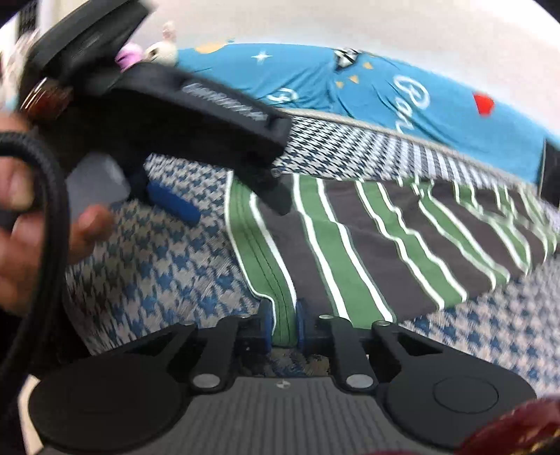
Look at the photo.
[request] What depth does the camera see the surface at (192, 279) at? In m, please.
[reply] Roughly 0.185 metres.
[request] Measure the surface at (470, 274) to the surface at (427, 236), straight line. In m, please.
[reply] Roughly 0.061 metres.
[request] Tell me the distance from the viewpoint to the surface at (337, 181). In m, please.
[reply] Roughly 0.300 metres.
